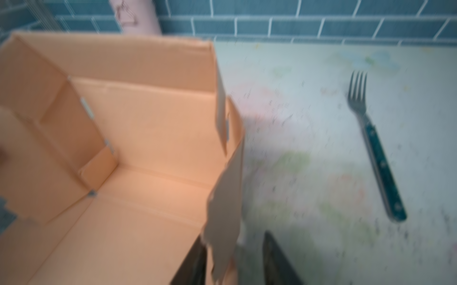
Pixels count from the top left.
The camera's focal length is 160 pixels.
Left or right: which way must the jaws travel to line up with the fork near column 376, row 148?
Right

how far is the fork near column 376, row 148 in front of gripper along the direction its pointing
11.2 cm

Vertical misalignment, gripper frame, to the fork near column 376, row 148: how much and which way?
Up 0.1 cm

